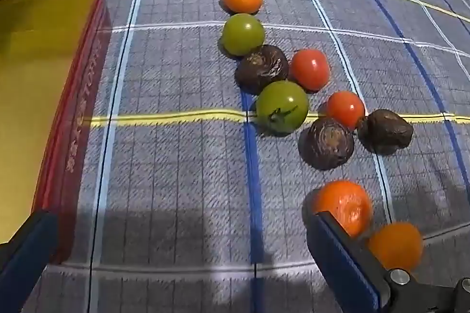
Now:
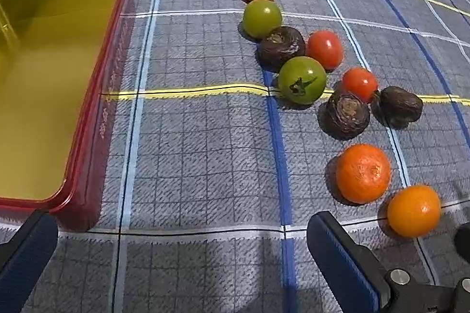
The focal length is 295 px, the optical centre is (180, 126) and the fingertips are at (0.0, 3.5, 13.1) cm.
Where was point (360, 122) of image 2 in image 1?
[342, 154]
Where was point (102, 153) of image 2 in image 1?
[74, 184]
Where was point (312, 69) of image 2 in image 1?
[293, 97]
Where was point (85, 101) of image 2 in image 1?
[53, 129]
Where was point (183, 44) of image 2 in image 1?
[159, 63]
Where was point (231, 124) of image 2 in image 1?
[204, 156]
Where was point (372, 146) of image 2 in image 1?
[354, 179]
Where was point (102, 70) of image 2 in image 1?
[71, 95]
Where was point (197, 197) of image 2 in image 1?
[167, 235]
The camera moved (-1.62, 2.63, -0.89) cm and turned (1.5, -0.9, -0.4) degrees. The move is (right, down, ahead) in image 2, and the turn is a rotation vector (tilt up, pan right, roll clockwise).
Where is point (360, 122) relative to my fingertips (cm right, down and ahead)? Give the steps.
Match in image 1: (342, 154)
Lens distortion: too large to triangulate
Depth ≈ 18.0 cm
Right of the camera ≈ 12.6 cm
Down from the camera ≈ -0.3 cm
From the fingertips = (right, down, depth) − fingertips = (12.6, -0.3, 18.0) − (0.0, 3.5, 13.1) = (12.6, -3.8, 4.9) cm
Is that point where the fingertips would close? no
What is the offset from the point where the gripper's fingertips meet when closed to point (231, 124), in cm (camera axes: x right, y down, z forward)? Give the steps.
Match in image 1: (204, 156)
Lens distortion: small
Corrected for the turn = (204, 156) rotated by (-1.5, 0.9, 0.4) degrees = (209, 164)
Disparity in y = 164 − 124 = 40 px
Pixels from centre = 164 − 126 = 38 px
Depth = (focal length × move down − pixels from centre × move ahead) ÷ disparity = (295 × 2.63 − 38 × (-0.89)) ÷ 40 = (775.85 − (-33.82)) ÷ 40 = 809.67 ÷ 40 = 20.2 cm
Right of the camera = (x − centre x) × depth ÷ focal length = (231 − 180) × 20.2 ÷ 295 = 3.5 cm
Down from the camera = (y − centre y) × depth ÷ focal length = (124 − 126) × 20.2 ÷ 295 = -0.1 cm
From the fingertips = (right, down, depth) − fingertips = (3.5, -0.1, 20.2) − (0.0, 3.5, 13.1) = (3.5, -3.6, 7.1) cm
Is that point where the fingertips would close? no
